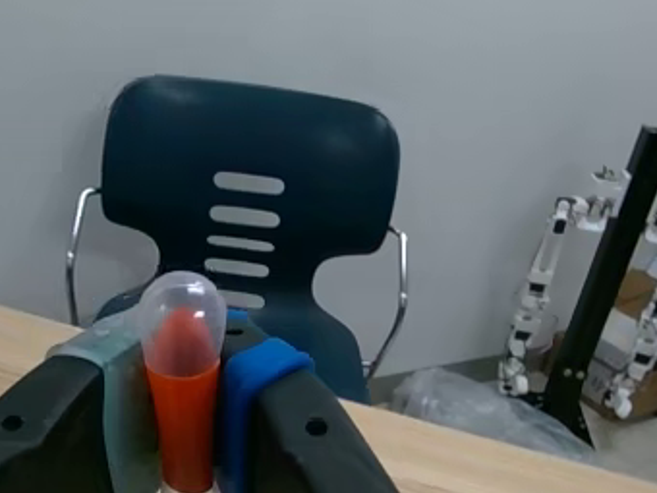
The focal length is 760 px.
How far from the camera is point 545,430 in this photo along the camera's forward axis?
173.2 centimetres

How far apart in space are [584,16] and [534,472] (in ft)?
3.870

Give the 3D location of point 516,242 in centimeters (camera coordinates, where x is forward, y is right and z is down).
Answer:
(173.3, 41.5, -0.6)

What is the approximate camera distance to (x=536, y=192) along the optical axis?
66.26 inches

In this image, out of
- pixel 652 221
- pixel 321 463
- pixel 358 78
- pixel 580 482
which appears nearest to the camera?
pixel 321 463

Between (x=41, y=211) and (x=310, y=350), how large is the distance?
515 millimetres

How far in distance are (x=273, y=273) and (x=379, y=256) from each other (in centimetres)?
41.6

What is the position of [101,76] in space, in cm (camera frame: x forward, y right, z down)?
(120.2, -36.1, -27.0)

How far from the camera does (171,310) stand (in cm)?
9.8

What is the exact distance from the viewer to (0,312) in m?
0.604

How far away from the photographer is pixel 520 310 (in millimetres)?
1790

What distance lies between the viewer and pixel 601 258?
5.755 ft

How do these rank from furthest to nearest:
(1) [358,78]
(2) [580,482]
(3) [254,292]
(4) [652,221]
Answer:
1. (4) [652,221]
2. (1) [358,78]
3. (3) [254,292]
4. (2) [580,482]

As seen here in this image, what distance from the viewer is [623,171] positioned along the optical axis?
5.729 feet

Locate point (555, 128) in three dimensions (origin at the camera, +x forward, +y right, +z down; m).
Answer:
(1.618, 0.460, -0.237)

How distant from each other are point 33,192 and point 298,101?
468mm

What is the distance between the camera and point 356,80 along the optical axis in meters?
1.390

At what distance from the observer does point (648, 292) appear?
6.241 feet

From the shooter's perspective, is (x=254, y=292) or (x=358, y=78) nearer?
(x=254, y=292)

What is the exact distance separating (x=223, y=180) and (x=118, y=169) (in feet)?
0.546

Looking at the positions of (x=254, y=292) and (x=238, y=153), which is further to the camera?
(x=254, y=292)

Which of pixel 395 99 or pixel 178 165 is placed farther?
pixel 395 99

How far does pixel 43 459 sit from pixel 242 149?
110.7 cm
